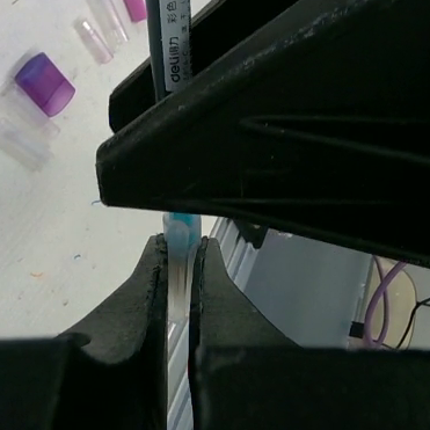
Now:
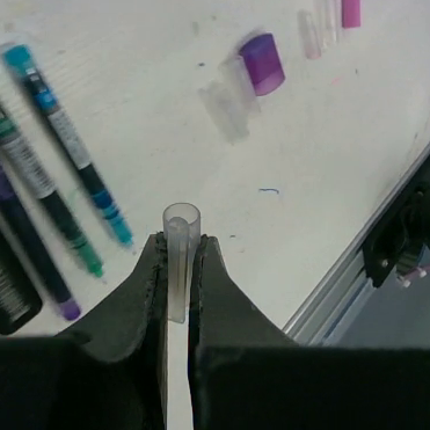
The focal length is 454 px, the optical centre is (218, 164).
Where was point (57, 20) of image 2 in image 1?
out of view
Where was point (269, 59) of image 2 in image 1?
[50, 78]
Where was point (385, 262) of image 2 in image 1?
[257, 225]
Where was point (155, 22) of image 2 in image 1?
out of view
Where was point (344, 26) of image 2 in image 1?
[134, 20]
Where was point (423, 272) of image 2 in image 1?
hidden
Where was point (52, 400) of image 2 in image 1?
on the gripper
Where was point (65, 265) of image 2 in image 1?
out of view
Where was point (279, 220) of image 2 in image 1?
[127, 223]
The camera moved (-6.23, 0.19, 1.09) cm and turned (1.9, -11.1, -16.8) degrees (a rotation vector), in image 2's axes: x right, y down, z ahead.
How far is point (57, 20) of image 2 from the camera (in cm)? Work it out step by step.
Same point in image 1: out of view, so can't triangulate
Depth by eye ≈ 19.3 cm
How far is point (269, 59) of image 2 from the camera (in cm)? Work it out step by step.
Same point in image 1: (50, 78)
Lens distortion: small
Without the rotation = (50, 78) rotated by (-1.9, 11.1, 16.8) degrees = (172, 67)
Parallax in x = 172 − 269 = -97 px
Pixels from centre = 172 − 218 = -46 px
Depth = (focal length × move right − pixels from centre × move ahead) / parallax = (454 × (-6.23) − (-46) × 1.09) / (-97) = (-2828.42 − (-50.14)) / (-97) = -2778.28 / (-97) = 28.6 cm
